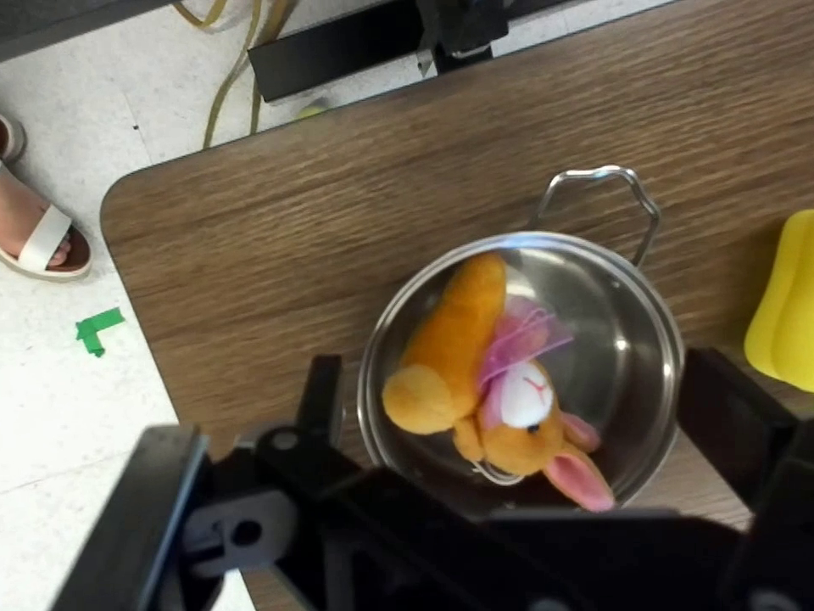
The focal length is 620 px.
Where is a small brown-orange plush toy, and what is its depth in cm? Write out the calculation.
Location: (430, 391)
Opposite edges: (410, 431), (505, 270)
Span in pixels = √((505 - 410)² + (431 - 270)²) = 187 px
True span ≈ 5.4 cm
Distance from the camera = focal length × true span / span in pixels = 620 × 5.4 / 187 = 17.9 cm
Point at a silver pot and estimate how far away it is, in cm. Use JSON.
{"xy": [615, 370], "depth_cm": 20.2}
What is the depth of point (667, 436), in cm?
18.9
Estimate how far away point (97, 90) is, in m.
0.808
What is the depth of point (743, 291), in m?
0.208
